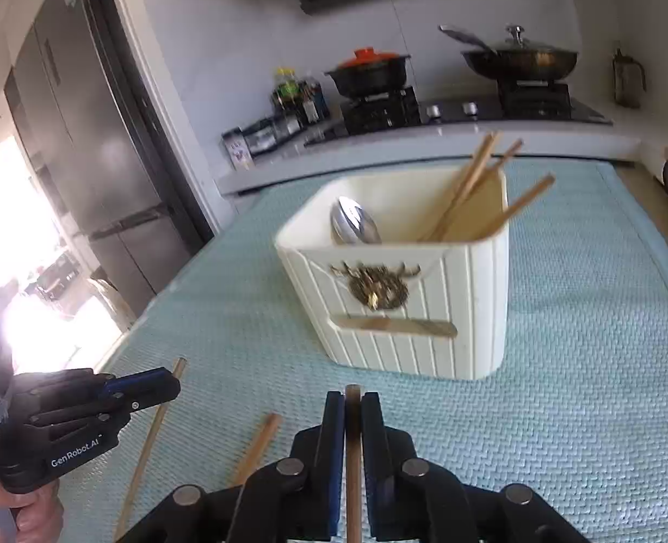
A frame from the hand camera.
<question>Which object lies further away from the lens, point x=222, y=120 or point x=265, y=59?</question>
<answer>Point x=265, y=59.</answer>
<question>Would you say point x=247, y=81 is behind point x=307, y=186, depth-wise, from the camera's view? (yes/no)</question>
<answer>Yes.</answer>
<question>How far is point x=428, y=276 located from point x=247, y=81? Round it.</question>
<answer>106 cm.</answer>
<question>What's the depth of point x=112, y=384 in this frame? Round it.</question>
<answer>18 cm.</answer>
<question>How far from the camera would you say point x=364, y=284 is? Round it.</question>
<answer>21 cm.</answer>
